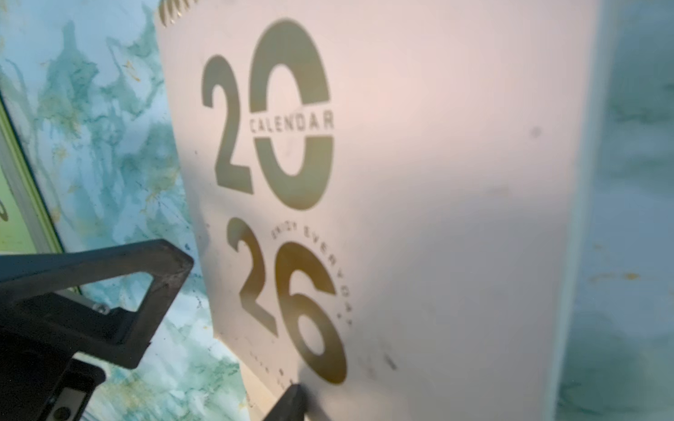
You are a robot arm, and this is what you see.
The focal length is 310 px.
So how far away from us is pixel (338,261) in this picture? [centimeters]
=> Around 6.8 cm.
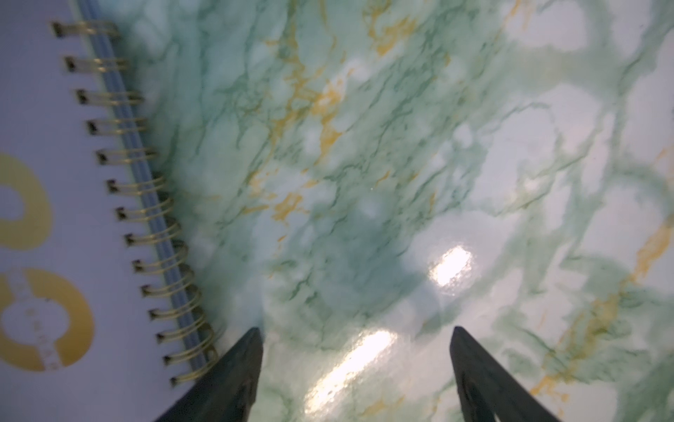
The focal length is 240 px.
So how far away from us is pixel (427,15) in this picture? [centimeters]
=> Around 8.6 cm.
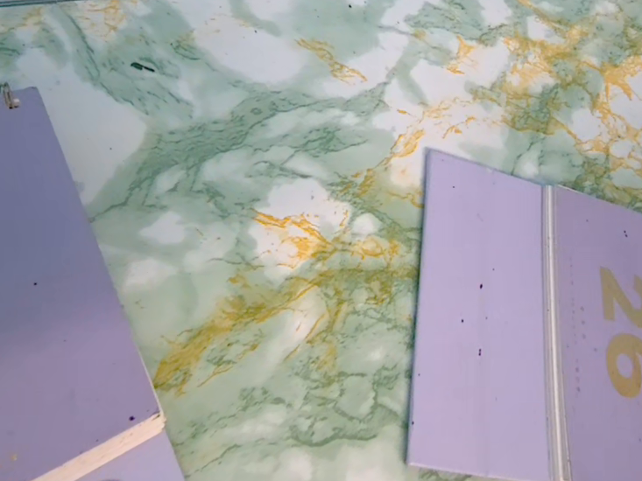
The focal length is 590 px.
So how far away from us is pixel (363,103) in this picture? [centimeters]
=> Around 31.9 cm.
